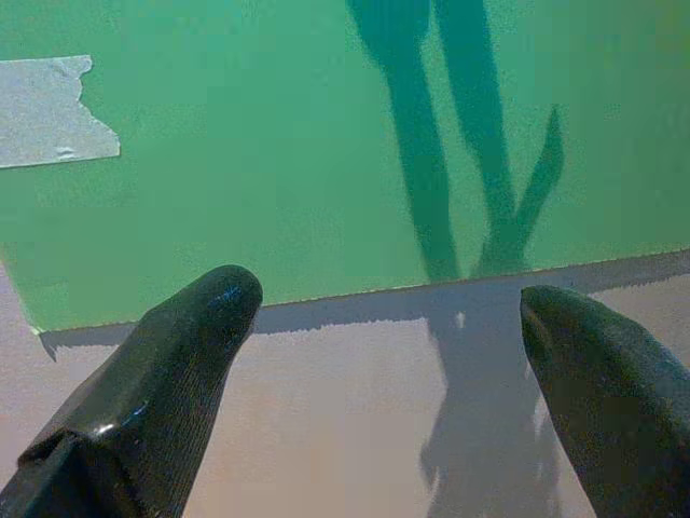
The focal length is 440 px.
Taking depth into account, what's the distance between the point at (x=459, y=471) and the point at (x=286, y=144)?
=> It's about 34.2 centimeters.
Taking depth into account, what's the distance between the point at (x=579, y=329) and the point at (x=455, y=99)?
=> It's about 18.3 centimeters.
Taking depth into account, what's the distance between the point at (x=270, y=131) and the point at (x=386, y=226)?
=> It's about 8.6 centimeters.
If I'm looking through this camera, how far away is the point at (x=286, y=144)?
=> 22.0 centimeters.
